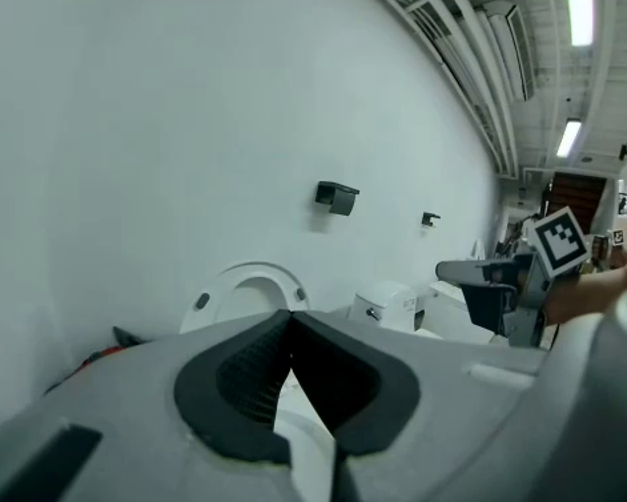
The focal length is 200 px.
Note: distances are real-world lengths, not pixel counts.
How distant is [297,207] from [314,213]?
10.3 centimetres

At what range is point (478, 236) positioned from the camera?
310.6 cm

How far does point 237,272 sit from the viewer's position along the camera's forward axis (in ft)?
1.549

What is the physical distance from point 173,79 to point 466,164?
2938 mm

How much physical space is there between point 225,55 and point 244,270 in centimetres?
77.7

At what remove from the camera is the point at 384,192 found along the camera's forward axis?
1.198 m

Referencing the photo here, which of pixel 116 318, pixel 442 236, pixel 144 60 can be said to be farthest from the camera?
pixel 442 236

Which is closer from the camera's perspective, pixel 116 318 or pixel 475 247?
pixel 116 318

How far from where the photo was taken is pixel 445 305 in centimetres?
163.2

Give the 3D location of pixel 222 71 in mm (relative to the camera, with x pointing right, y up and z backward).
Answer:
(-320, 644, -503)

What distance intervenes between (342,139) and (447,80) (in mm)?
1788

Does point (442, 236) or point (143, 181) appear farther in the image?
point (442, 236)

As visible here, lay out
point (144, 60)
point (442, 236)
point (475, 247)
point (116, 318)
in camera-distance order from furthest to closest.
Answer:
1. point (475, 247)
2. point (442, 236)
3. point (116, 318)
4. point (144, 60)

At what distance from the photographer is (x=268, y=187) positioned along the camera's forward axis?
2.506 feet

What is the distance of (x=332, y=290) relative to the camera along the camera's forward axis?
117.0 centimetres

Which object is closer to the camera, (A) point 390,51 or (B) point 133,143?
(B) point 133,143

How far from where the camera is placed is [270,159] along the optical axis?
731mm

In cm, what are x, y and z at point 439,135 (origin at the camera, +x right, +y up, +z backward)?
(117.7, 99.0, -149.0)

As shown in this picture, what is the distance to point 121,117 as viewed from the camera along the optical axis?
1.248ft

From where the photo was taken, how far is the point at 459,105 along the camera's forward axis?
1691 mm

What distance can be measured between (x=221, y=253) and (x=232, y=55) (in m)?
0.782

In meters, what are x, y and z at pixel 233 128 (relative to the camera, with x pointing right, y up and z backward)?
(-0.288, 0.442, -0.607)

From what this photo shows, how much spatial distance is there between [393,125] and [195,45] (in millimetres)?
1164
